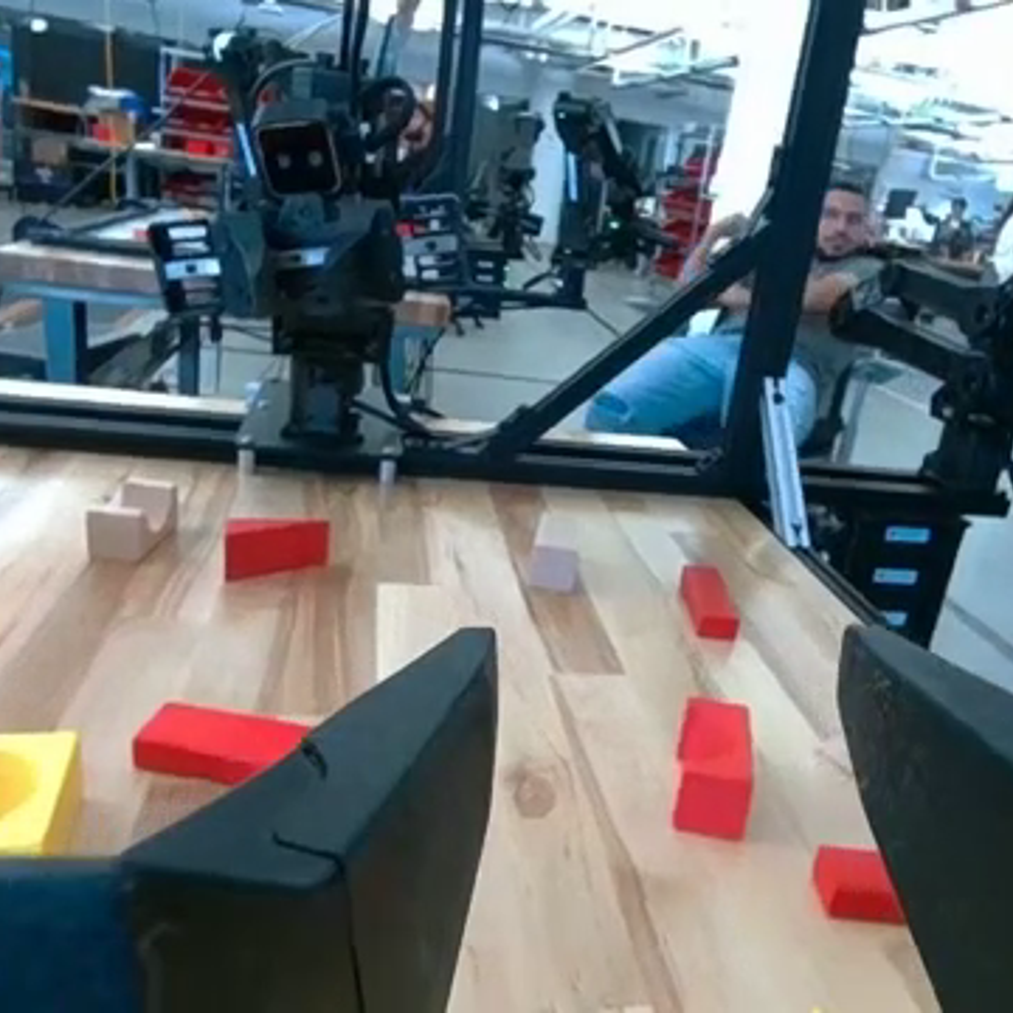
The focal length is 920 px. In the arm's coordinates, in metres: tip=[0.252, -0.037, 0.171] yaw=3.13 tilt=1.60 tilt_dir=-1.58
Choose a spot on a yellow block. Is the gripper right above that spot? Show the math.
Yellow block: at (26, 761)
Going straight down, the gripper lands: below the picture
Gap right in the picture ≈ -0.190 m
Gap up in the picture ≈ 0.175 m
Picture right, in the arm's axes = (cos(yaw), sin(yaw)) = (cos(3.13), sin(3.13)) = (-1.000, 0.012)
Picture up, in the arm's axes = (-sin(yaw), cos(yaw)) = (-0.012, -1.000)
Move = gap right × picture right + gap up × picture up = -0.190 × (-1.000, 0.012) + 0.175 × (-0.012, -1.000) = (0.188, -0.177) m
Goal = tip + move = (0.252, -0.037) + (0.188, -0.177) = (0.440, -0.214) m
Distance to move = √(0.188² + (-0.177)²) = 0.258 m
Lined up (within 0.02 m)? 0.258 ≥ 0.02, so no
